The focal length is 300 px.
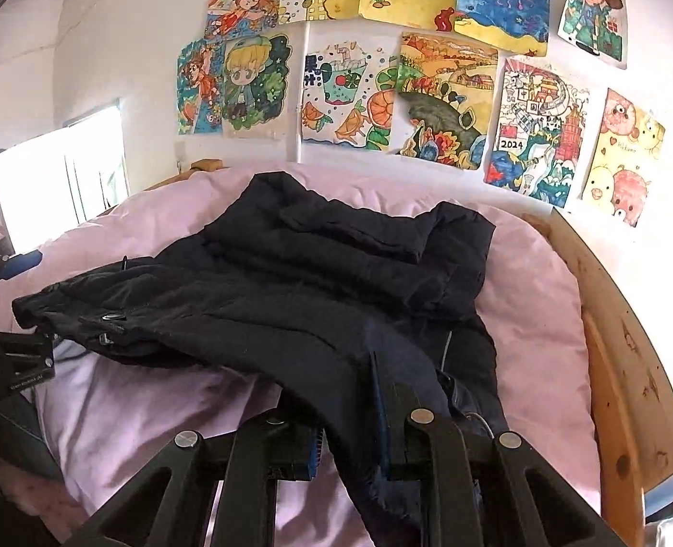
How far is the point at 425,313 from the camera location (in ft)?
1.227

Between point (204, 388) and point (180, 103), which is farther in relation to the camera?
point (180, 103)

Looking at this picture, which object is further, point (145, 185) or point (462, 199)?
point (145, 185)

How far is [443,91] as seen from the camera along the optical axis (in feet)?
2.047

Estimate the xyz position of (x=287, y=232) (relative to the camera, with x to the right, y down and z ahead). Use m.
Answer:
(-0.074, -0.062, 0.444)

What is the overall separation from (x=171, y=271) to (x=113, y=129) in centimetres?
145.5

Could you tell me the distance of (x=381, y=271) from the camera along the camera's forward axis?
1.267 ft

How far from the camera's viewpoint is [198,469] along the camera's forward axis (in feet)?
0.180

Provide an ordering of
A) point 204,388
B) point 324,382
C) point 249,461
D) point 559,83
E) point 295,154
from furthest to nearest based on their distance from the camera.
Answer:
point 295,154
point 559,83
point 204,388
point 324,382
point 249,461

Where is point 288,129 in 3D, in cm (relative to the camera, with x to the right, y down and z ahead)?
(-14.5, -43.4, 82.0)

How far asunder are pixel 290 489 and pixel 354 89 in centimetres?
84.1

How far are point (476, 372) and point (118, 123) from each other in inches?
66.51

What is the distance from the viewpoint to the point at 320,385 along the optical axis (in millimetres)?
89

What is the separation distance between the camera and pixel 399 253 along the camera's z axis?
42.1 cm

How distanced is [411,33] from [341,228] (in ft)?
1.949

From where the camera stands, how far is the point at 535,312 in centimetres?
37.3

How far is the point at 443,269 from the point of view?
0.419 meters

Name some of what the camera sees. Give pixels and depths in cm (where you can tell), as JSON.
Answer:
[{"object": "pink quilted bed cover", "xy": [534, 305], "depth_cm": 38.0}, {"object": "bulky dark padded jacket", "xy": [294, 296]}]
